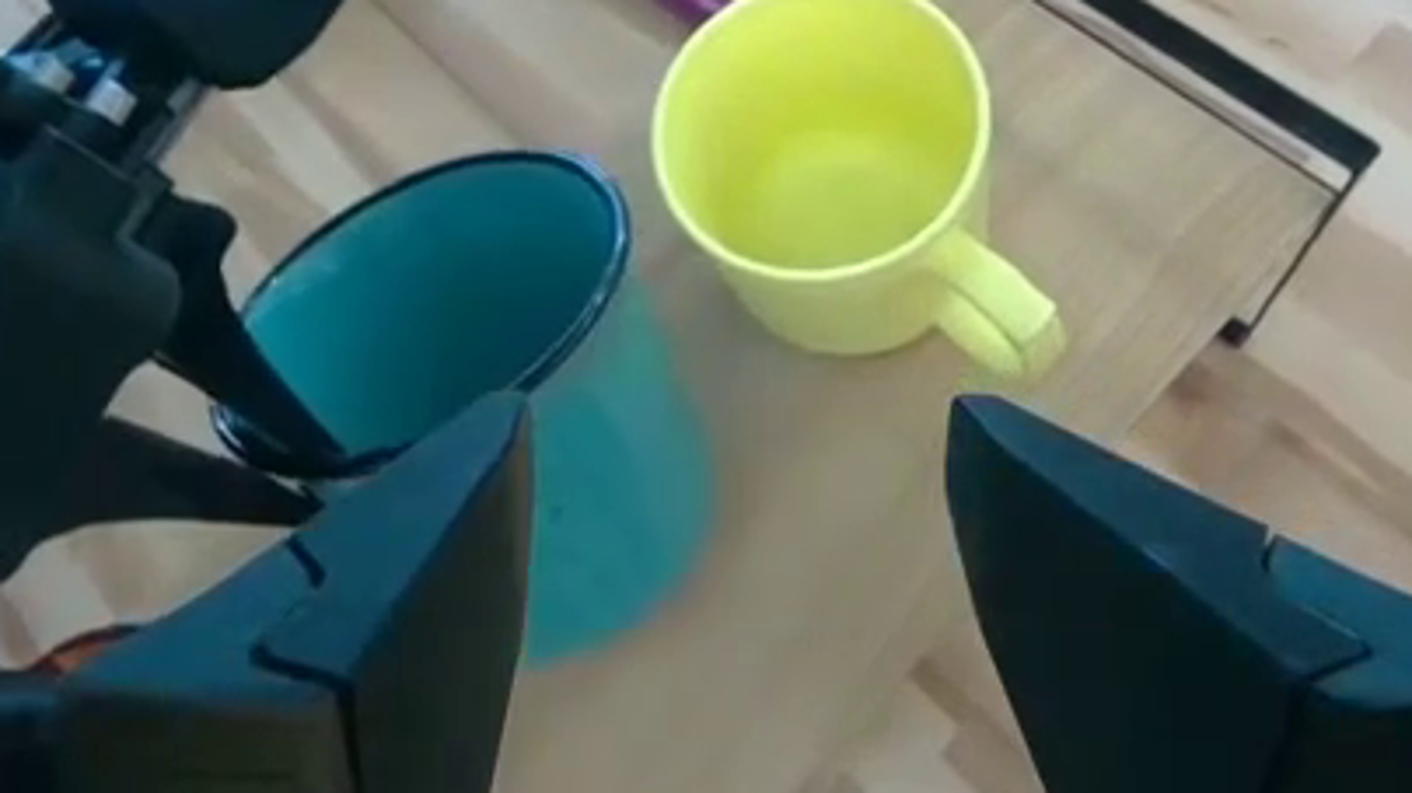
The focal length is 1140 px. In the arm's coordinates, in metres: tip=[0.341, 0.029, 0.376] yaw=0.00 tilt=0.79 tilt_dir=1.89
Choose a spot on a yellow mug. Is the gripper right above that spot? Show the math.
Yellow mug: pixel (819, 113)
Where the gripper would land: (989, 644)
Offset right in the image ≈ -0.024 m
Offset up in the image ≈ 0.140 m
Image right, in the arm's axes = (cos(yaw), sin(yaw)) = (cos(0.00), sin(0.00)) = (1.000, 0.000)
Image up, in the arm's axes = (-sin(yaw), cos(yaw)) = (0.000, 1.000)
Move = offset right · image right + offset up · image up = -0.024 · (1.000, 0.000) + 0.140 · (0.000, 1.000) = (-0.024, 0.140) m
Target = tip + move = (0.341, 0.029) + (-0.024, 0.140) = (0.317, 0.169) m
Length of the move = √((-0.024)² + 0.140²) = 0.142 m
Lined up (within 0.02 m)? 0.142 ≥ 0.02, so no
